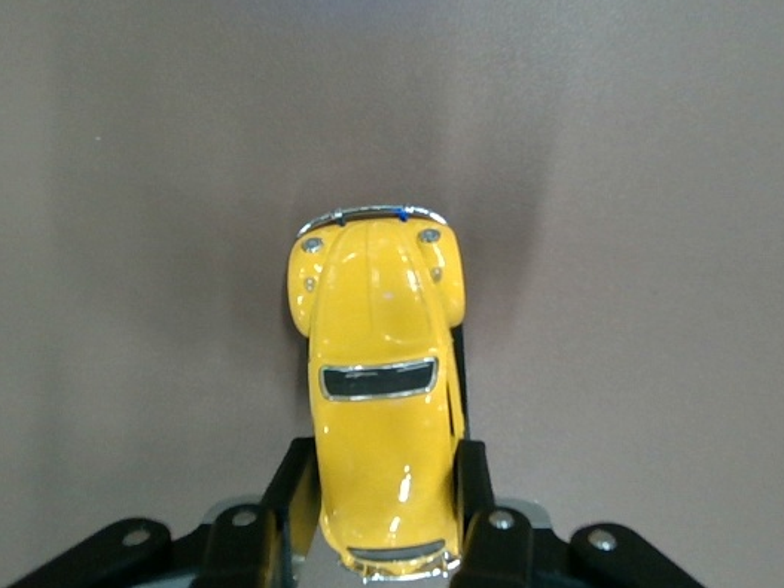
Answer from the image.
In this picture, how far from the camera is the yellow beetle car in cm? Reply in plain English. The yellow beetle car appears at a camera distance of 14 cm.
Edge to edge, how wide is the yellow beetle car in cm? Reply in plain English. To grasp the yellow beetle car, the gripper must open about 4 cm.
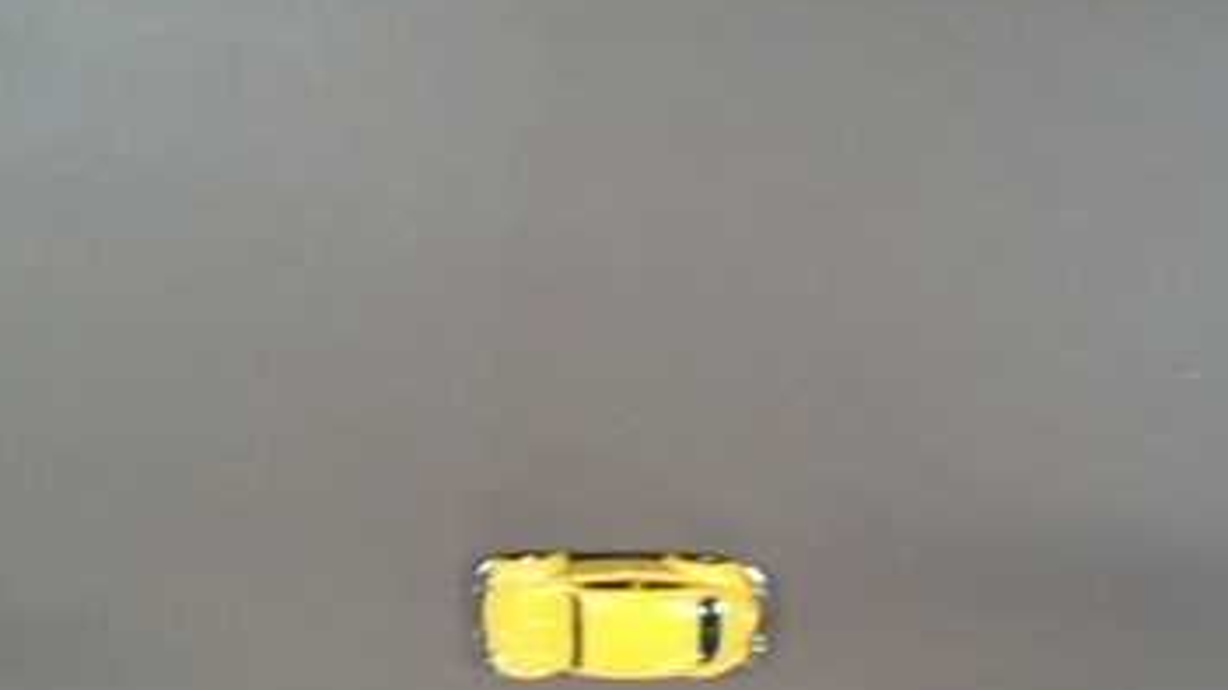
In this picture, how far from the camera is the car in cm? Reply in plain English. The car appears at a camera distance of 50 cm.
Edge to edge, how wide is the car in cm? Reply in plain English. To grasp the car, the gripper must open about 5 cm.
